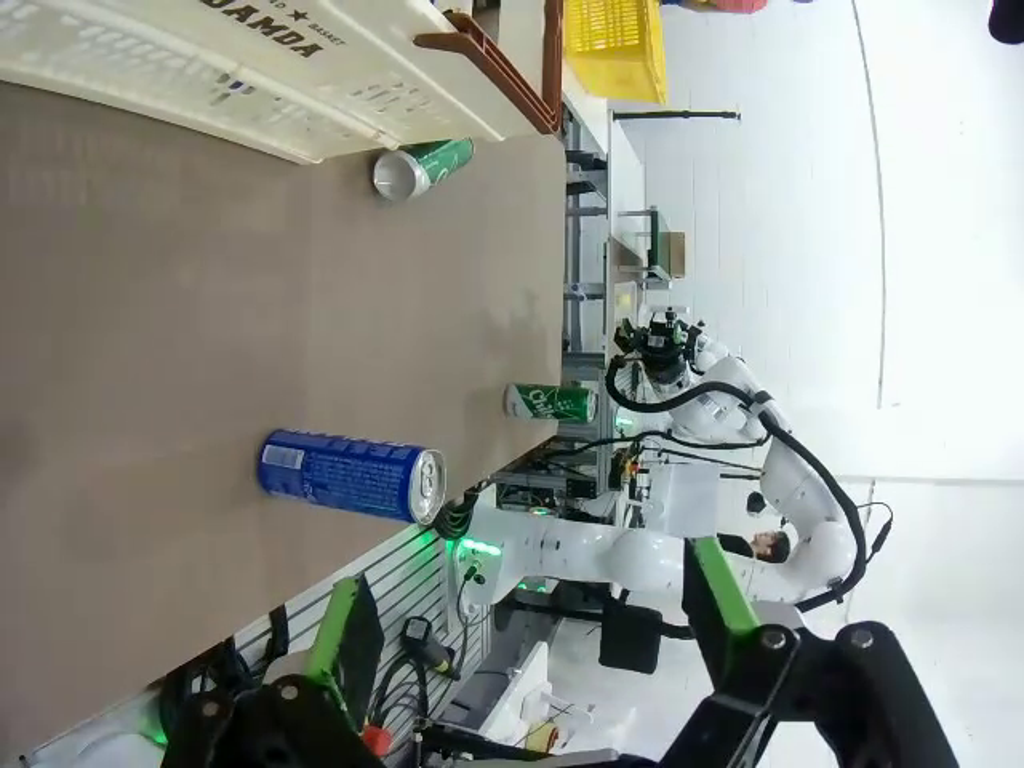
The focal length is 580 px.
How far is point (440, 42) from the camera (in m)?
0.224
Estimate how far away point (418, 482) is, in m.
0.366
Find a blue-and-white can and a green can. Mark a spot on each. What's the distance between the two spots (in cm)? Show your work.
Blue-and-white can: at (392, 480), depth ≈ 35.8 cm
Green can: at (407, 172), depth ≈ 49.4 cm
Gap across the image ≈ 25.6 cm
Depth gap = 49.4 − 35.8 = 13.6 cm
Total distance = √(gap across the image² + depth gap²) = √(25.6² + 13.6²) = 29.0 cm
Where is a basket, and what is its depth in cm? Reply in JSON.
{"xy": [613, 36], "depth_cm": 111.1}
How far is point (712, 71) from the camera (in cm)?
332.3
